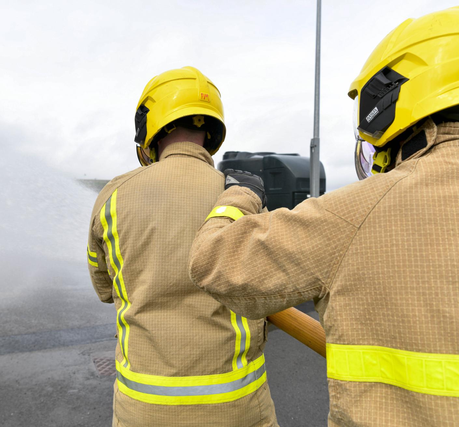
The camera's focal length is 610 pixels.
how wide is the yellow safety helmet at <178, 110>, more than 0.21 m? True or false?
true

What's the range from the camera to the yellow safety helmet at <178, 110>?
Roughly 1.82 m.

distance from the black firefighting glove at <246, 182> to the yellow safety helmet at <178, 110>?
Roughly 0.41 m in a straight line.

